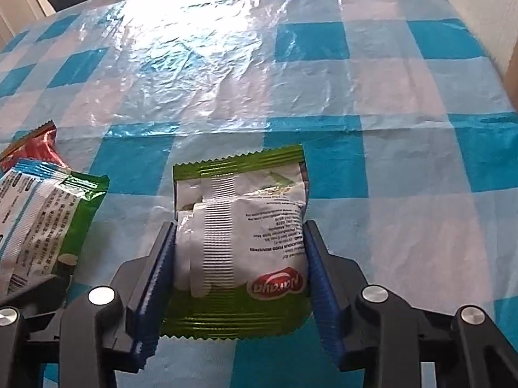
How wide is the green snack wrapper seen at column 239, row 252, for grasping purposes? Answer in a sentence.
The green snack wrapper seen at column 239, row 252 is roughly 4.2 centimetres across.
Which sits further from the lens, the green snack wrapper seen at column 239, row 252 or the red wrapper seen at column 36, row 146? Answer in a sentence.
When the red wrapper seen at column 36, row 146 and the green snack wrapper seen at column 239, row 252 are compared by camera distance, the farther is the red wrapper.
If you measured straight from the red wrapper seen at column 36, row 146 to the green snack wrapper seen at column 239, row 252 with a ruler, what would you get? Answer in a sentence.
The red wrapper seen at column 36, row 146 and the green snack wrapper seen at column 239, row 252 sit about 18.1 centimetres from each other.
